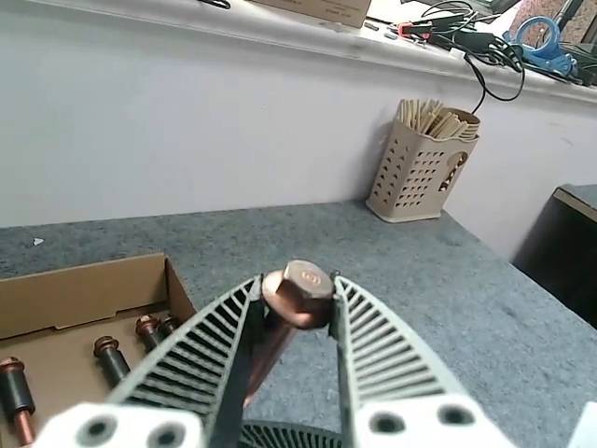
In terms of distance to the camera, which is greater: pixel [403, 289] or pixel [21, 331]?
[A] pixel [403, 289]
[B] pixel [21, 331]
A
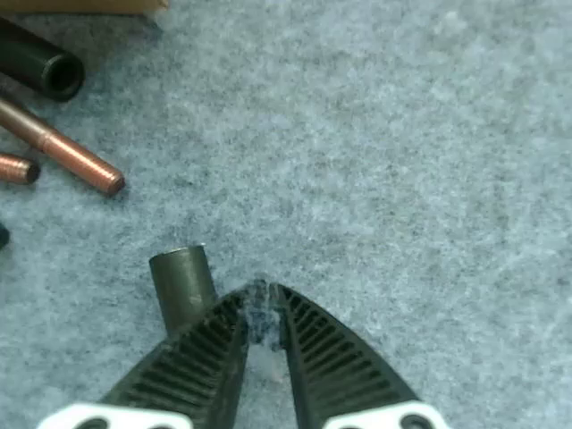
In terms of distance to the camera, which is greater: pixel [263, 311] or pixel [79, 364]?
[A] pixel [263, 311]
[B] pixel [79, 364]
B
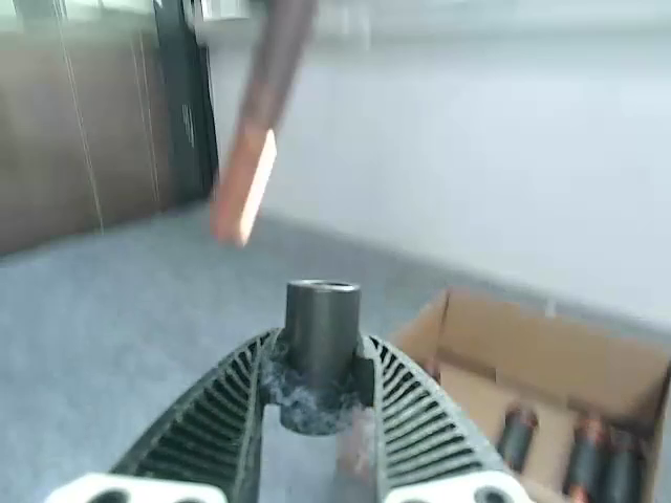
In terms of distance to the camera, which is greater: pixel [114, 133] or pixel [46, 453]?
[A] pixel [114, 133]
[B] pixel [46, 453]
A
